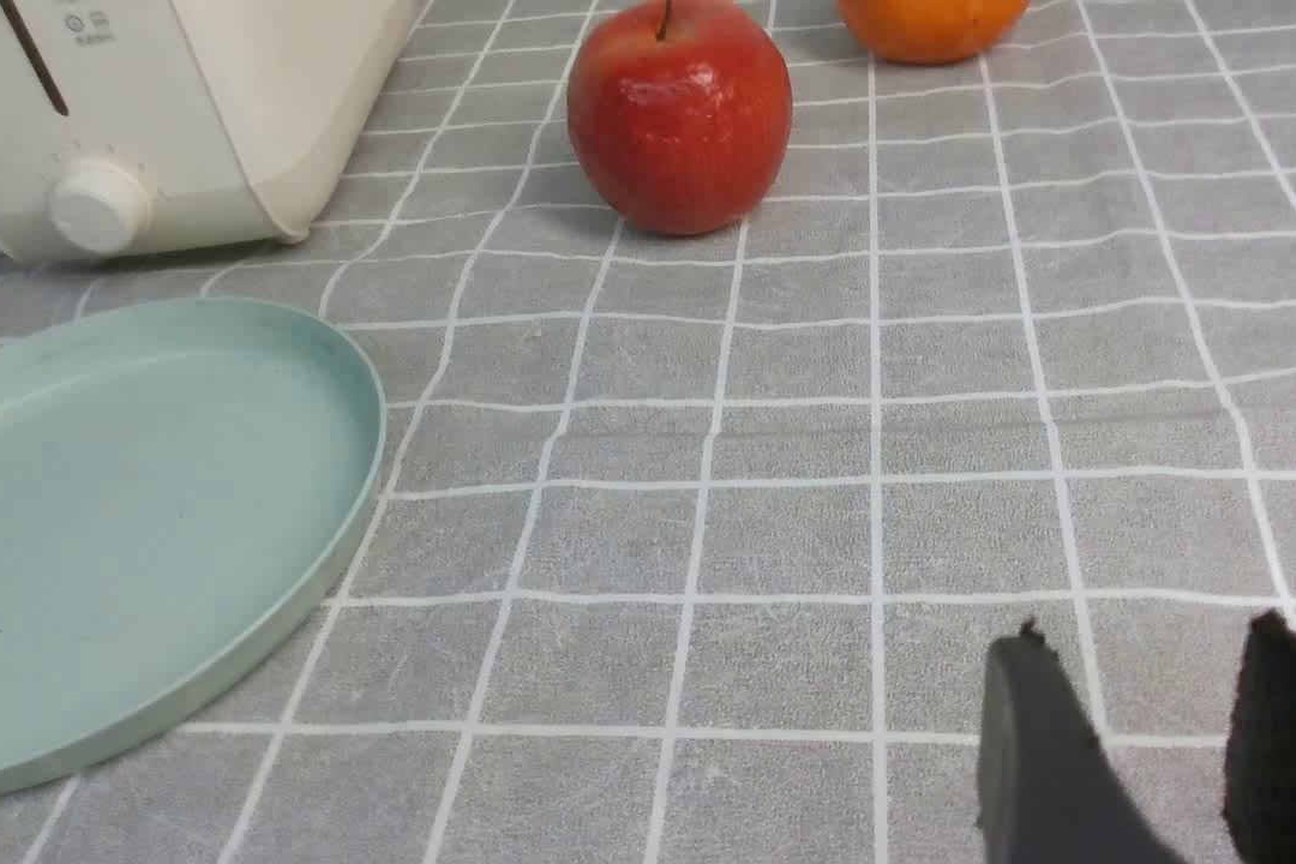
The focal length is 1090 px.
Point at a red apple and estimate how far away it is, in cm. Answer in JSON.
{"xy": [681, 79], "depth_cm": 35.8}
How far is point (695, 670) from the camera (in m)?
0.26
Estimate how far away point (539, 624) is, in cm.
27.8
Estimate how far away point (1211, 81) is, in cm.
43.7
